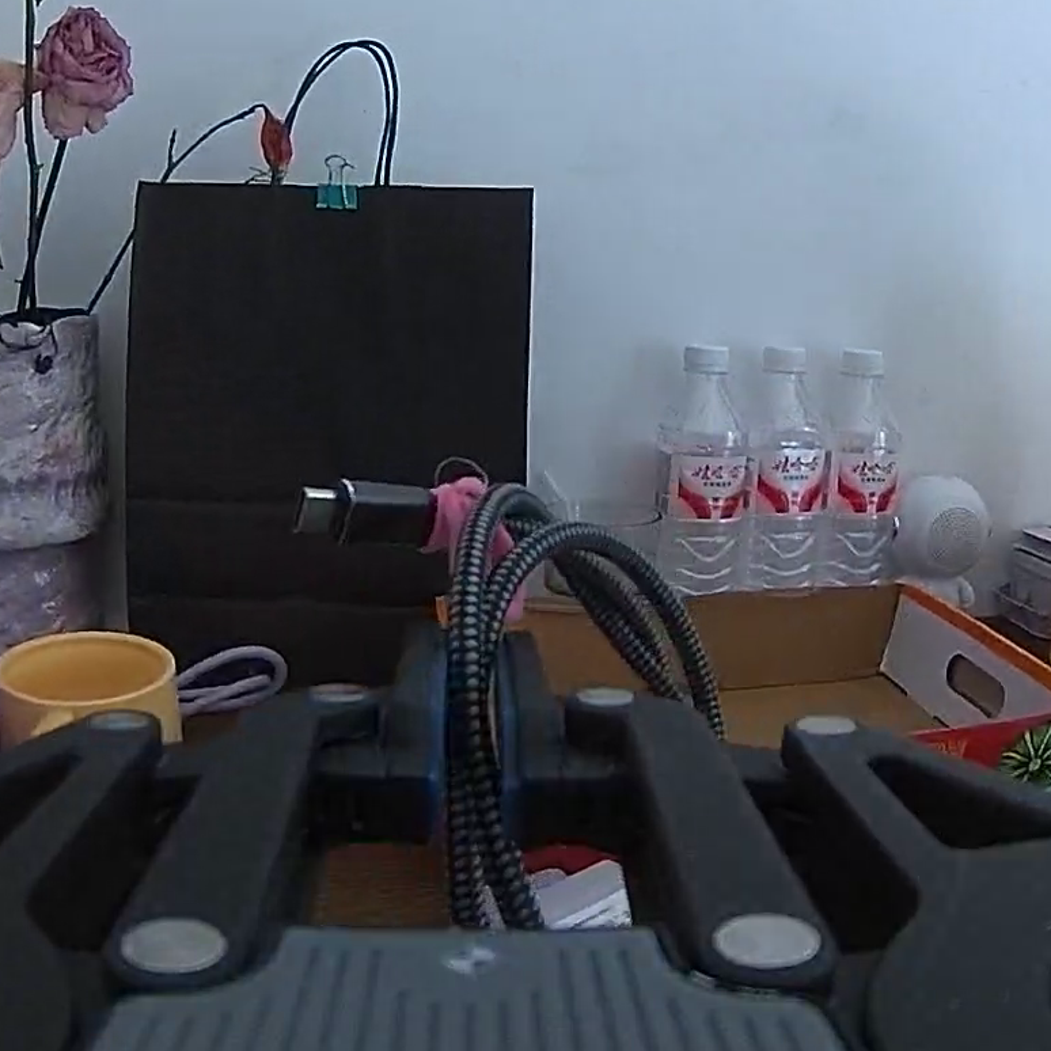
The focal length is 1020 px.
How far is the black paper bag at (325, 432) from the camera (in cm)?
64.5
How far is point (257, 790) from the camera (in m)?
0.08
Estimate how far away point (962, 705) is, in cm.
58.3
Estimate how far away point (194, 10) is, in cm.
69.3
